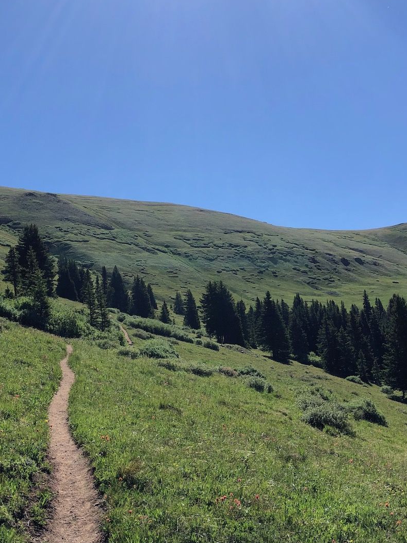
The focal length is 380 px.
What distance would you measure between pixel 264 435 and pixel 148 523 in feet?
34.7

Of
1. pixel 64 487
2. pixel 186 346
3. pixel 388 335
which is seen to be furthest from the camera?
pixel 388 335

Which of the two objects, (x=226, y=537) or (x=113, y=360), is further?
(x=113, y=360)

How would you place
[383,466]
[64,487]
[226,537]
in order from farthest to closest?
[383,466]
[64,487]
[226,537]

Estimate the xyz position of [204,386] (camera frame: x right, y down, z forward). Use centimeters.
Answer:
(-5, 836, 2675)

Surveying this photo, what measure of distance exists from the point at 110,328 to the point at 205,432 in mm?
41283

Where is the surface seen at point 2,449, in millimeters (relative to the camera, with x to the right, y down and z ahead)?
(-5620, 5015, 9837)

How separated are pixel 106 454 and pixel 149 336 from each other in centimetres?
4904

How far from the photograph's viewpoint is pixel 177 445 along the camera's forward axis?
13486 millimetres

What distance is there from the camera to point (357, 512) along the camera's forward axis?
395 inches

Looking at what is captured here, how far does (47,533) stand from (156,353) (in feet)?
109

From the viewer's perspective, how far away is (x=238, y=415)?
2056 centimetres

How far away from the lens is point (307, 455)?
15514mm

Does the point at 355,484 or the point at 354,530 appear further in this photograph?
the point at 355,484

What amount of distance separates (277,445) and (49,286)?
6580 centimetres

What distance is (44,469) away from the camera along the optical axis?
984 centimetres

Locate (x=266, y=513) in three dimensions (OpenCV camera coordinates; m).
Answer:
(1.53, 5.95, 9.09)

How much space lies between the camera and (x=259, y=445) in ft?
51.2

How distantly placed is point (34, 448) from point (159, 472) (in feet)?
12.3

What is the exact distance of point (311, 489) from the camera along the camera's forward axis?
37.8ft

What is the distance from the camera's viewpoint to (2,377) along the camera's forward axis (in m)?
16.8

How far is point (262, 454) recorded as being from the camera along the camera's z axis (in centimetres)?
1414
